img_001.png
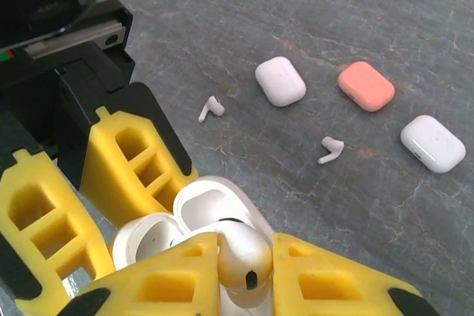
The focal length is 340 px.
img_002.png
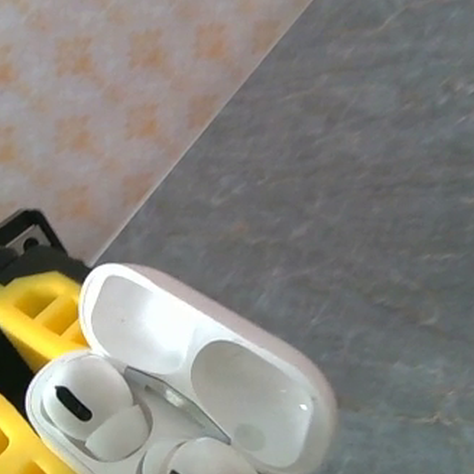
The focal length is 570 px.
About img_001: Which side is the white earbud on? right
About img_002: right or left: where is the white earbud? left
